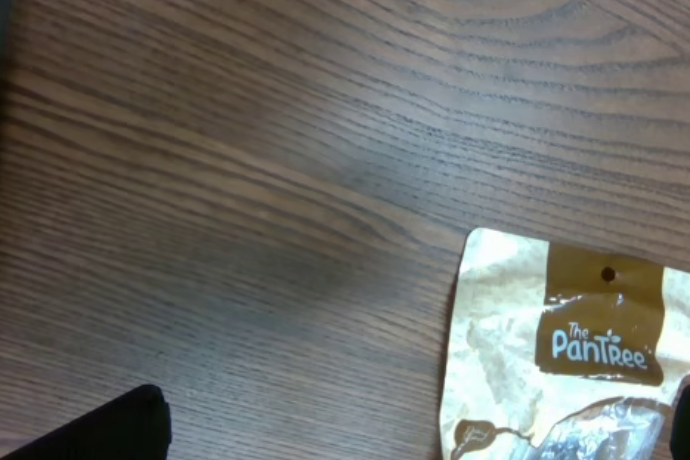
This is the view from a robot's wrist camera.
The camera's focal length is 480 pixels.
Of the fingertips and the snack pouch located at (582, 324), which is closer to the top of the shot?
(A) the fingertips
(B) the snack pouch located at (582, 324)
B
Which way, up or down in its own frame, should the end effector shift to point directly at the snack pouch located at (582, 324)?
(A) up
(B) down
B
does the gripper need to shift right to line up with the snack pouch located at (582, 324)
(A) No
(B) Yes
B
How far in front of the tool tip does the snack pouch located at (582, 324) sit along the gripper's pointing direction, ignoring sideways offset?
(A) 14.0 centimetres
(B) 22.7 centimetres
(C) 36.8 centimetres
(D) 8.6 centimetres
A
